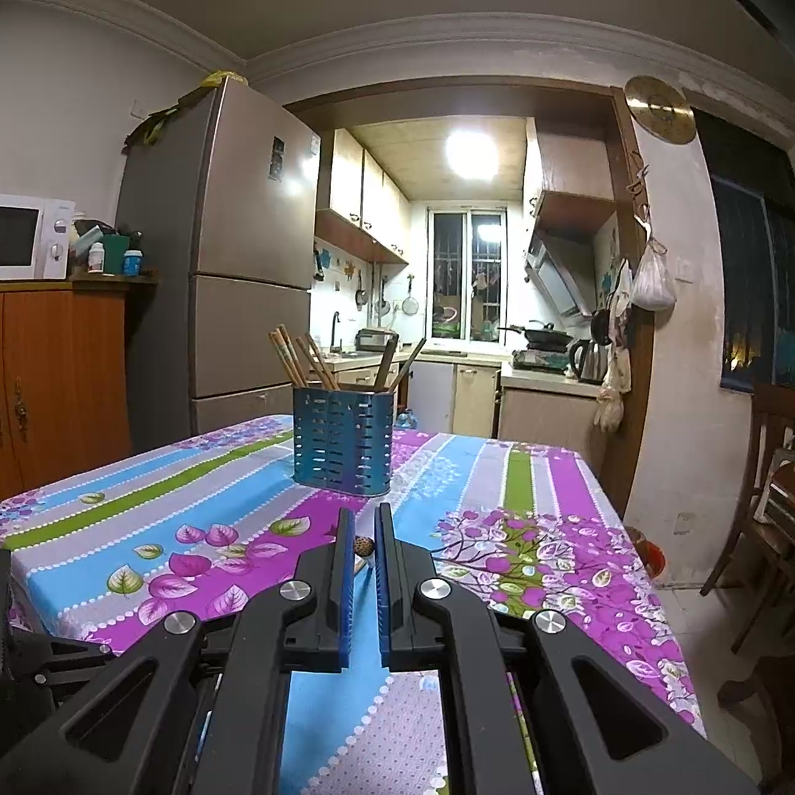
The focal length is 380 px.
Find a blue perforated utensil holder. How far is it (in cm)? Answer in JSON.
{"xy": [340, 432], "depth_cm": 49.0}
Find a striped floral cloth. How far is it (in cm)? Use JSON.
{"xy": [202, 523], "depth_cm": 39.4}
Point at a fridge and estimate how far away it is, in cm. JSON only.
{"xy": [218, 197], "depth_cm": 89.1}
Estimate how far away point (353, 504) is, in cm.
46.7
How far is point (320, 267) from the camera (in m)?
2.651
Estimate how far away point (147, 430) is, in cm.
111.1
